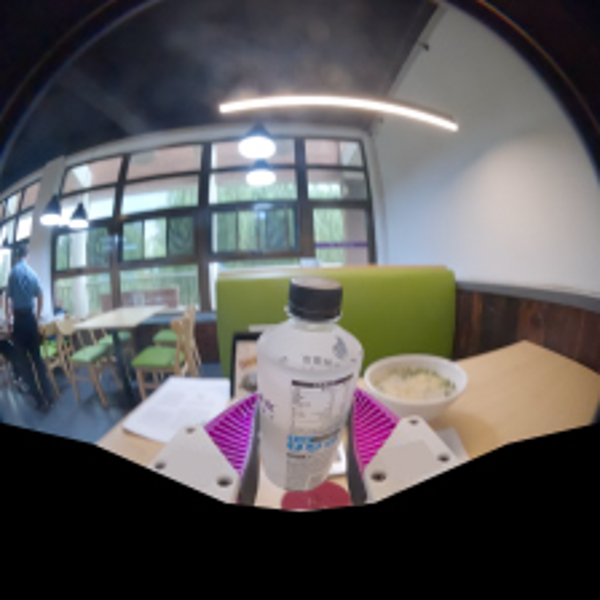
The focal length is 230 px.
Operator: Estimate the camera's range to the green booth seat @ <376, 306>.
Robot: approximately 109.1 cm
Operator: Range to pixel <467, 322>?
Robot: approximately 105.9 cm
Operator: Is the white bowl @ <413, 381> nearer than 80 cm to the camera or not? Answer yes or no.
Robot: yes
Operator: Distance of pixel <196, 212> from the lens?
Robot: approximately 257.1 cm
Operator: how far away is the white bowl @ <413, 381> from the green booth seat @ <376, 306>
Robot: approximately 76.3 cm
